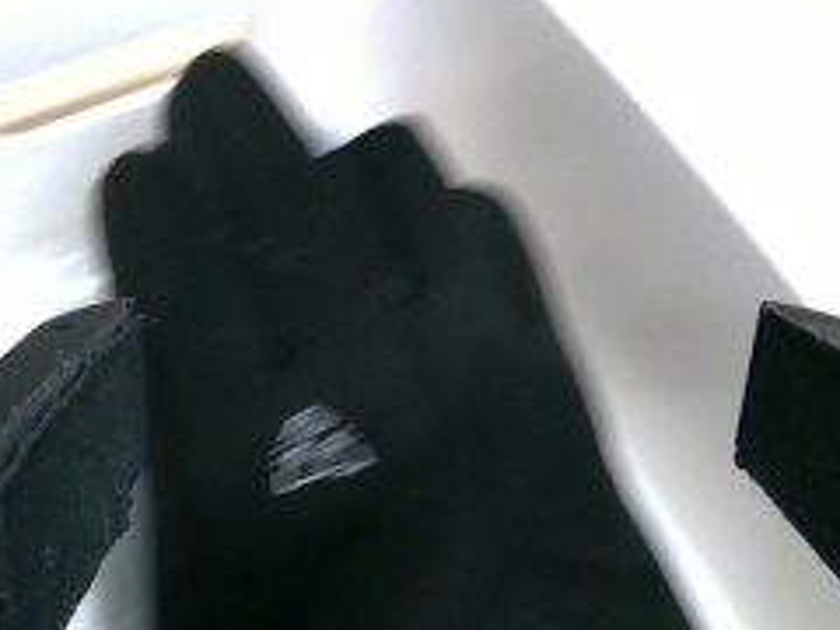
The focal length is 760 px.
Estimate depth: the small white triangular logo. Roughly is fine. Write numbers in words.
twenty-two centimetres
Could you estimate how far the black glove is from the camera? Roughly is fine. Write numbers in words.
twenty centimetres
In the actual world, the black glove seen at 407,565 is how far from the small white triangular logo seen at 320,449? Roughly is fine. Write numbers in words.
four centimetres
